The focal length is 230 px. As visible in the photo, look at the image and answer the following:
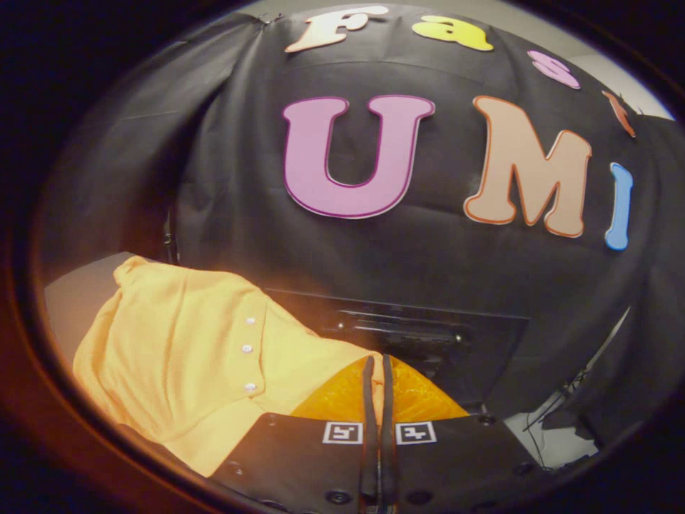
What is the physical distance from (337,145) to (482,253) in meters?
0.375

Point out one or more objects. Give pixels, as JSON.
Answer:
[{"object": "orange-yellow garment", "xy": [188, 350]}, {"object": "dark washing machine", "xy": [417, 343]}]

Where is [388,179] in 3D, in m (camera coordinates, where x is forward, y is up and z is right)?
(0.398, 0.162, 0.079)

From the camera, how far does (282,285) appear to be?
547mm

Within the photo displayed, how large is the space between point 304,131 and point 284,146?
5.8 cm

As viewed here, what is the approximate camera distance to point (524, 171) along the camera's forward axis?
12.07 inches

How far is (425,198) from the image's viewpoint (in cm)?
38.8

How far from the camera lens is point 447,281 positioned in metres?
0.427

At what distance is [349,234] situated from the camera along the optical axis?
457 millimetres

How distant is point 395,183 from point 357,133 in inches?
5.69

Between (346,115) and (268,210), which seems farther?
(268,210)

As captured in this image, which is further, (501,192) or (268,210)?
(268,210)

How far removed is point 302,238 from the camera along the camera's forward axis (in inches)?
19.41

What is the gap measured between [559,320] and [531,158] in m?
0.460

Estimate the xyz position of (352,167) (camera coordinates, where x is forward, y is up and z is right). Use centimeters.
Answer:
(42.2, 19.8, 1.2)

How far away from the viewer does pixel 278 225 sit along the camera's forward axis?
50.3 centimetres

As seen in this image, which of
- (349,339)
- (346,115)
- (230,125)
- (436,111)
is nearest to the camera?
(349,339)

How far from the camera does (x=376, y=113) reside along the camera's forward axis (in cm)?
36.9
